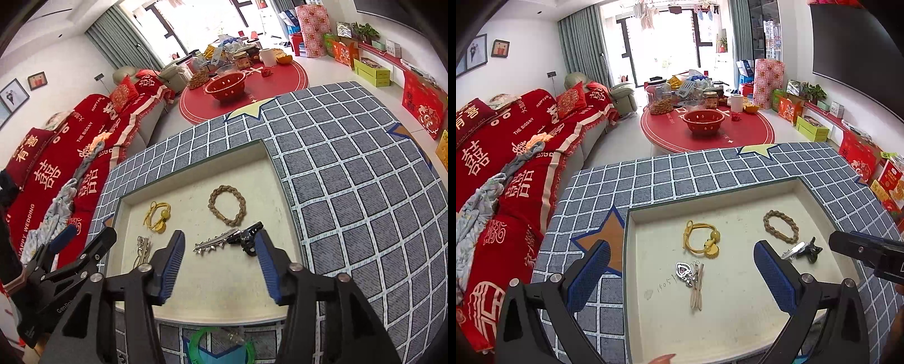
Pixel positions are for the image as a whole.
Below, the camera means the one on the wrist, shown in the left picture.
Q1. Quick one: depth of point (193, 331)?
1) 23.1 cm
2) 15.4 cm
3) 10.2 cm
A1. 2) 15.4 cm

Q2. depth of point (199, 221)
1) 23.3 cm
2) 38.6 cm
3) 14.0 cm
A2. 1) 23.3 cm

Q3. What's the depth to the tray at (196, 165)?
1) 25.6 cm
2) 95.1 cm
3) 49.3 cm
A3. 1) 25.6 cm

Q4. What depth does the camera see the silver hair clip at (215, 242) at?
1) 19.9 cm
2) 12.3 cm
A4. 1) 19.9 cm

Q5. need distance point (251, 312) to the silver hair clip at (215, 242)
1) 19.1 cm
2) 9.2 cm
A5. 2) 9.2 cm

Q6. does point (96, 139) exceed 200 cm in distance from the camera
1) Yes
2) No
A6. 2) No

Q7. Report the depth value at point (340, 101).
1) 23.6 cm
2) 35.5 cm
A7. 1) 23.6 cm

